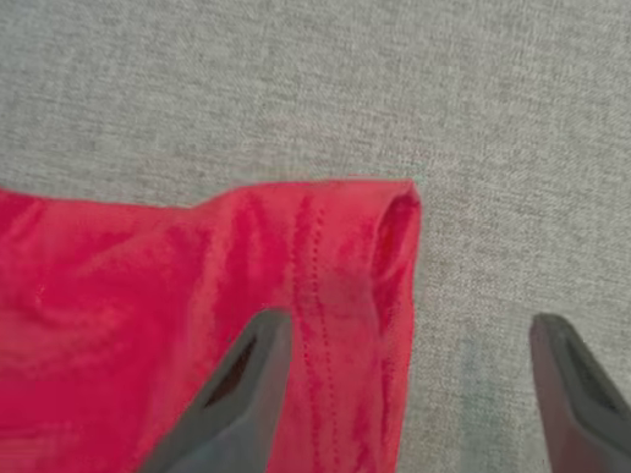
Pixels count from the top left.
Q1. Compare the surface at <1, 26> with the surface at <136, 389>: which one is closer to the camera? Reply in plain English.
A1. Looking at the surface at <1, 26> and the surface at <136, 389>, the camera sits closer to the surface at <136, 389>.

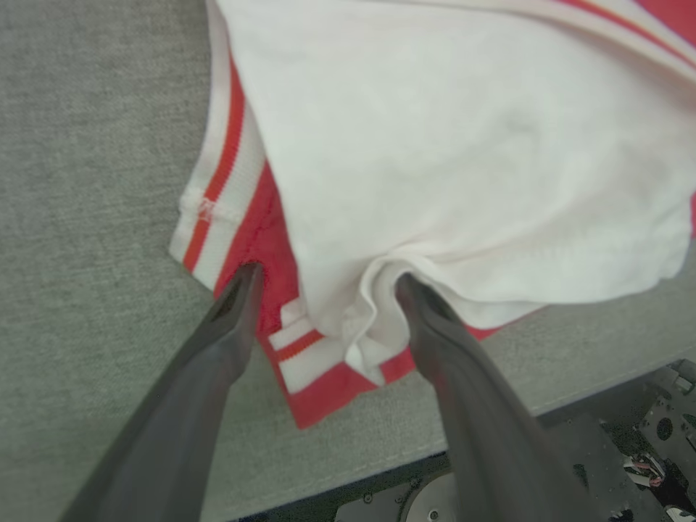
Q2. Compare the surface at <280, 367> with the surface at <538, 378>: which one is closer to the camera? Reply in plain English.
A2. Looking at the surface at <280, 367> and the surface at <538, 378>, the camera sits closer to the surface at <280, 367>.

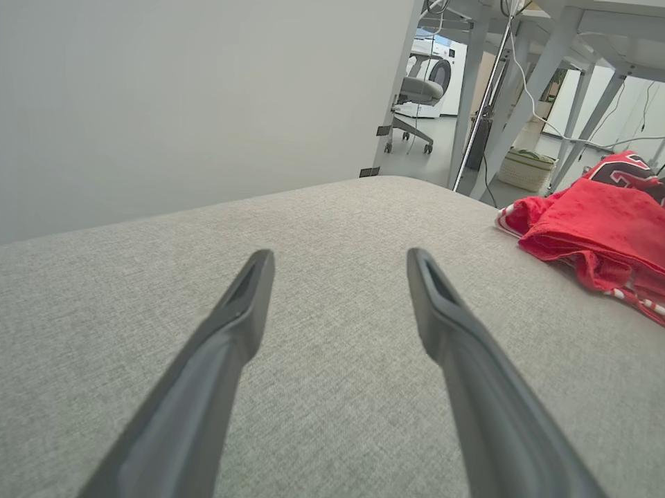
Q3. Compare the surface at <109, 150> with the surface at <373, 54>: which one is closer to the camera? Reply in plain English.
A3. Looking at the surface at <109, 150> and the surface at <373, 54>, the camera sits closer to the surface at <109, 150>.

